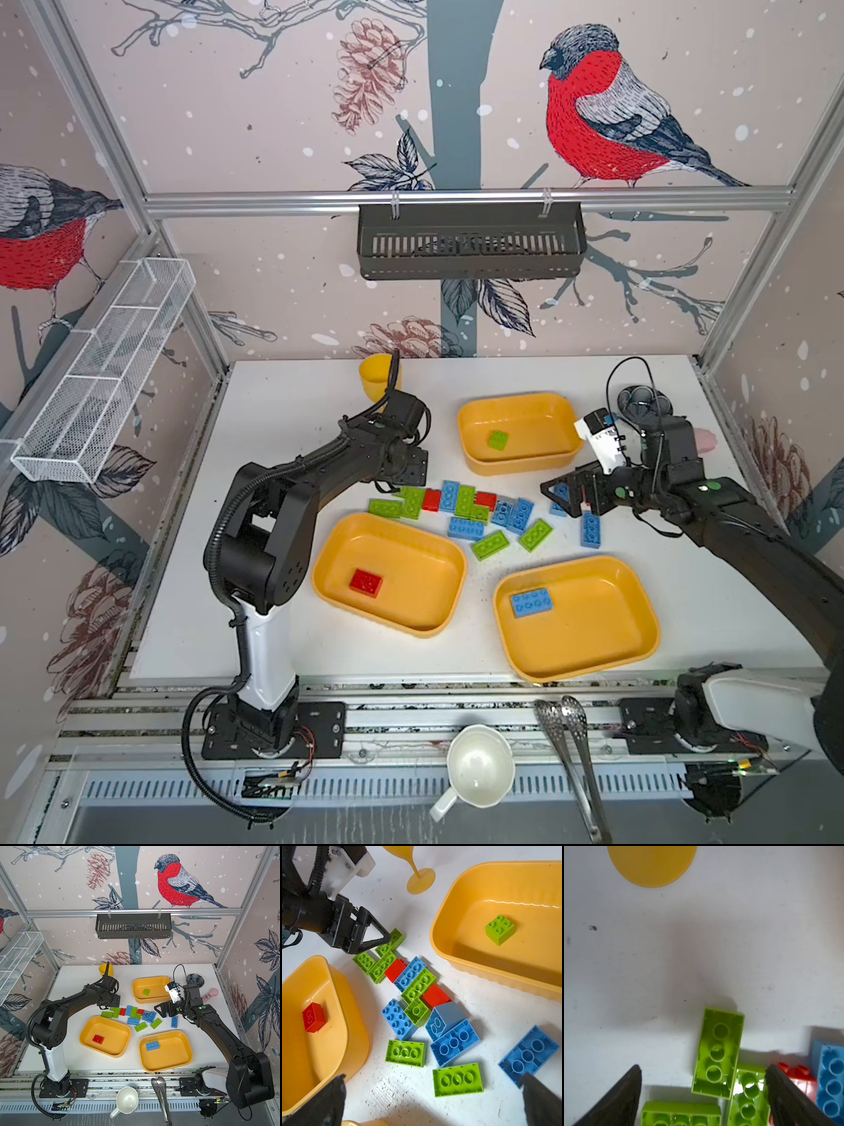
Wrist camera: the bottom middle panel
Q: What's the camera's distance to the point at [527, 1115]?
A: roughly 0.086 m
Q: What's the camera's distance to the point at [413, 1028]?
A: roughly 0.282 m
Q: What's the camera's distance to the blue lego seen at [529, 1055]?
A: roughly 0.201 m
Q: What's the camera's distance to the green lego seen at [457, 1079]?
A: roughly 0.235 m
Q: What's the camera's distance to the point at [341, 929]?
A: roughly 0.260 m
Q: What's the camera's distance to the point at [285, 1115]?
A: roughly 0.264 m
